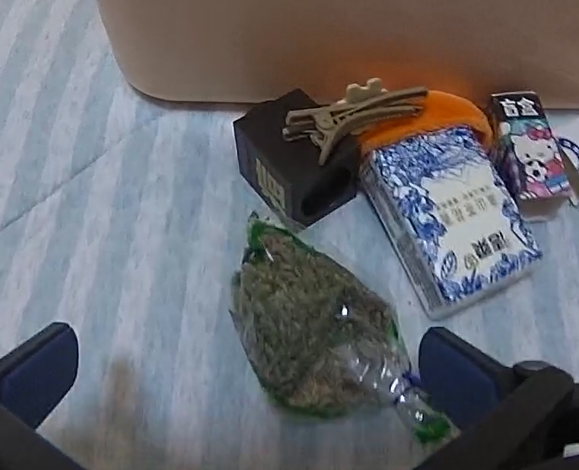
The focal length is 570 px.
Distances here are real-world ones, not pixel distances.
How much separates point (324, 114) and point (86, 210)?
0.101 metres

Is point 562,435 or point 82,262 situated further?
point 82,262

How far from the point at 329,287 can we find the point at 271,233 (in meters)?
0.028

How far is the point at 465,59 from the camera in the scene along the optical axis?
214mm

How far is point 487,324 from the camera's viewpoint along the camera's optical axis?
0.669ft

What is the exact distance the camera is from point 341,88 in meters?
0.228

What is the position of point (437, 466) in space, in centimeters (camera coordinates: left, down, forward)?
(-2.0, 3.1, 6.9)

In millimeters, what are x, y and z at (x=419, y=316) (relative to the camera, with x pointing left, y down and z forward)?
(-48, 30, 203)

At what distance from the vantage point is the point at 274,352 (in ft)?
0.559

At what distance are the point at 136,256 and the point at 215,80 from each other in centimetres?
7.9

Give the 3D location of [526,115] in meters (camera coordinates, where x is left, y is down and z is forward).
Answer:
(-0.101, -0.049, 0.221)

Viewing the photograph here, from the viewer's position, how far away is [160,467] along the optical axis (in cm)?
17.3

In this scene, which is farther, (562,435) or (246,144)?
(246,144)

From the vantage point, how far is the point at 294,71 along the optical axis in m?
0.219

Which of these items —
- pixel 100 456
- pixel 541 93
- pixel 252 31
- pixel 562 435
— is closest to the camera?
pixel 562 435

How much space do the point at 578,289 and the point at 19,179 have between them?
239 millimetres

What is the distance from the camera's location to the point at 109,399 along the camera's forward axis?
183mm

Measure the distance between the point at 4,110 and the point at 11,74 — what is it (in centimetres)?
2.3

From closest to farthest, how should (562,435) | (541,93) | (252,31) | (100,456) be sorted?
1. (562,435)
2. (100,456)
3. (252,31)
4. (541,93)

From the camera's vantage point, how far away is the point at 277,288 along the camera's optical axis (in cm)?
17.6

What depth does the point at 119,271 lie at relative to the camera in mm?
206

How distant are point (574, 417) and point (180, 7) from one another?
0.177 m

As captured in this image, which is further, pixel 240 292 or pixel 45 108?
pixel 45 108
